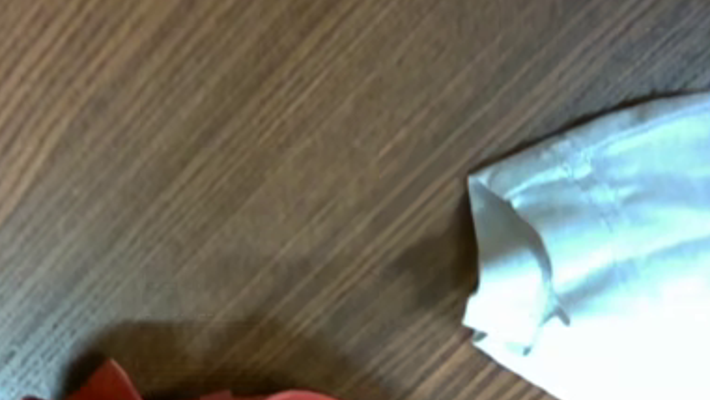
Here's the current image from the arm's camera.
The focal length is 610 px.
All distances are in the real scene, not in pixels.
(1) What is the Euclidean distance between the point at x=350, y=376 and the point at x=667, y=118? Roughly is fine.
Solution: 4 inches.
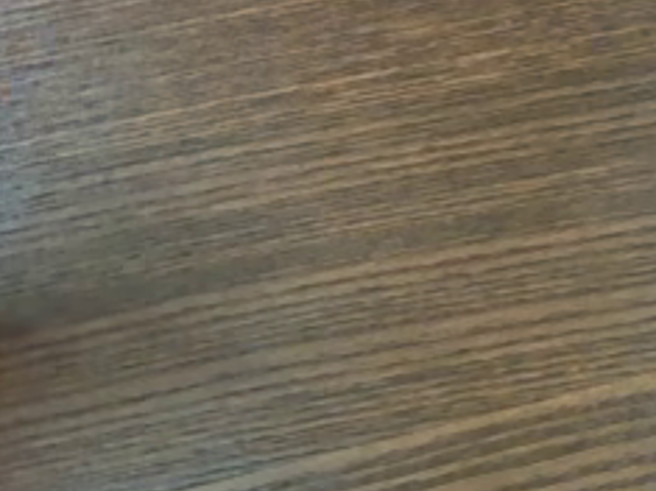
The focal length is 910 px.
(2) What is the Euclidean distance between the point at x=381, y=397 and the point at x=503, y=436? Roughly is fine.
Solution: 1 inch.
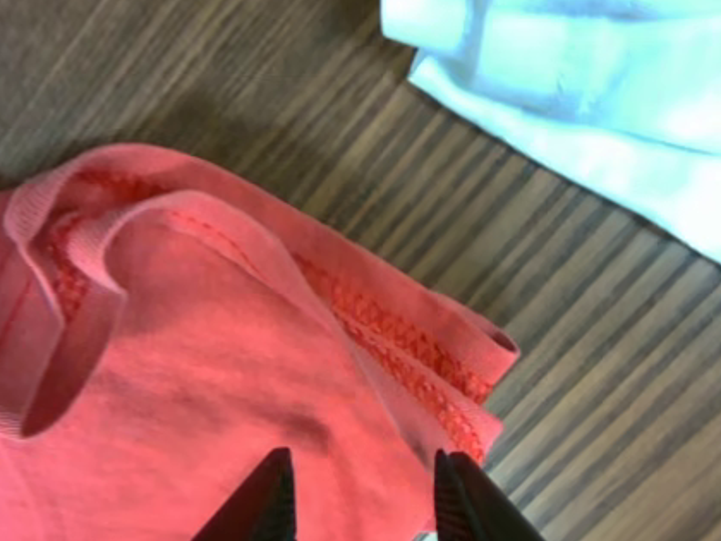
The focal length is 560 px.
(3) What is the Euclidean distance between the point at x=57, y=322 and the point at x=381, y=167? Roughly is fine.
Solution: 3 inches.
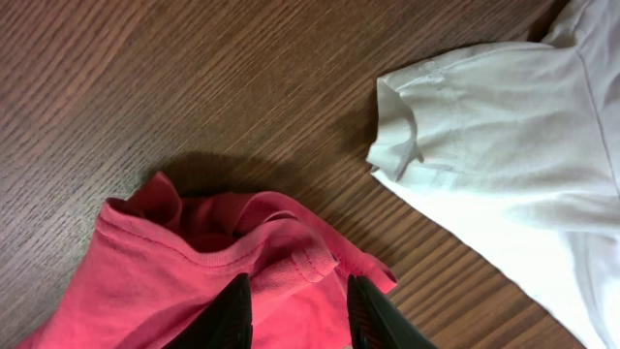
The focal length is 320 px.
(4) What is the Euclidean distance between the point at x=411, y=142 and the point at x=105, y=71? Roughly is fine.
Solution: 6 inches.
